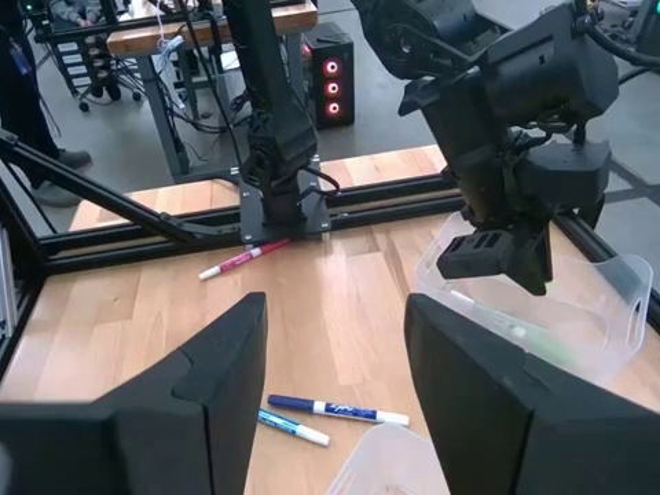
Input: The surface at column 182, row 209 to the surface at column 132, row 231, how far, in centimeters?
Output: Roughly 10.0 cm in a straight line.
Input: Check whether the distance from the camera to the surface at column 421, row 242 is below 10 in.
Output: no
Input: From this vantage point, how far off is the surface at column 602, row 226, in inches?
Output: It's roughly 75.4 in from the lens.
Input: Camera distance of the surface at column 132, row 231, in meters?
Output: The camera is 0.650 m from the surface at column 132, row 231.
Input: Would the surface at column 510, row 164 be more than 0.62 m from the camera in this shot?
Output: no
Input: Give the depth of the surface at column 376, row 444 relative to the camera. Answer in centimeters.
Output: It's about 40.7 cm away.
